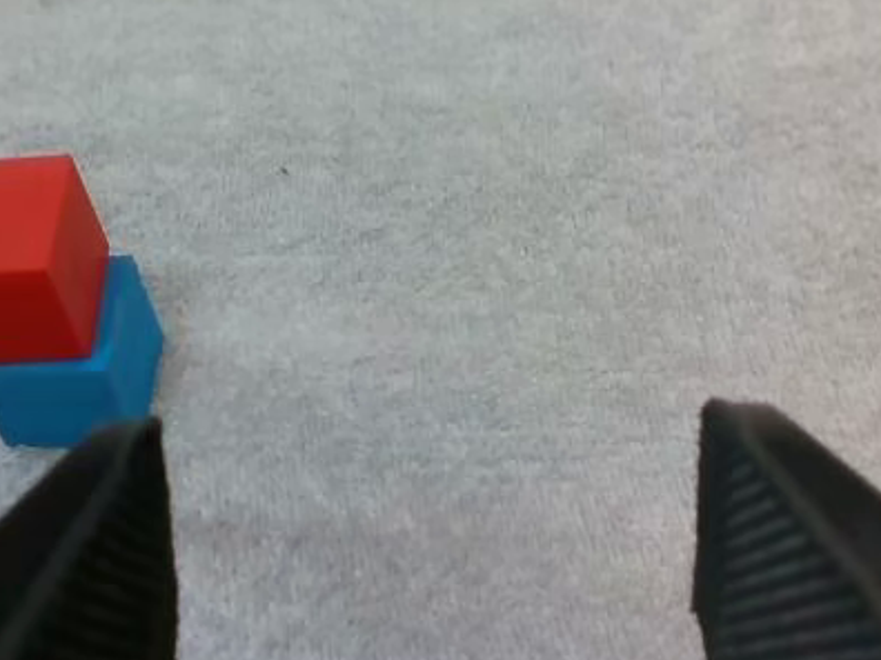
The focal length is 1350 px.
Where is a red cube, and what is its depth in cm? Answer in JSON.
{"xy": [1, 265], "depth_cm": 31.0}
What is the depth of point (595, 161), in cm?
42.3
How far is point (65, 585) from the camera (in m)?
0.093
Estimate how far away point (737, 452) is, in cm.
11.5
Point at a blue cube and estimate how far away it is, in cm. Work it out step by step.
Location: (52, 403)
Opposite edges: (0, 434), (155, 315)
Apparent span = √((155 - 0)² + (434 - 315)²) = 195 px
Physical span ≈ 5.2 cm
Depth = focal length · physical span / apparent span = 1350 · 5.2 / 195 = 36.0 cm
